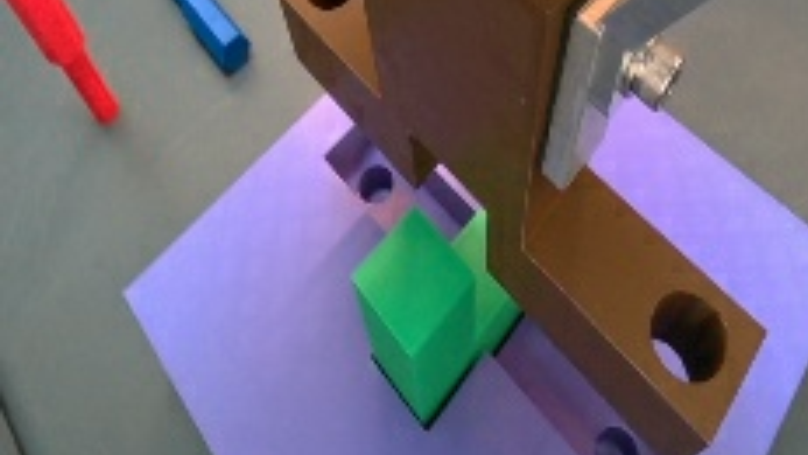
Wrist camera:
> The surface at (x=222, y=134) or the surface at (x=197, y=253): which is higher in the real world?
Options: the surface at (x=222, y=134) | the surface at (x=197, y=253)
the surface at (x=197, y=253)
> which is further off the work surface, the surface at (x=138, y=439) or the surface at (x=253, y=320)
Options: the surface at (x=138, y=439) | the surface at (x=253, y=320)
the surface at (x=253, y=320)
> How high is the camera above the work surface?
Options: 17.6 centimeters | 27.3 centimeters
27.3 centimeters
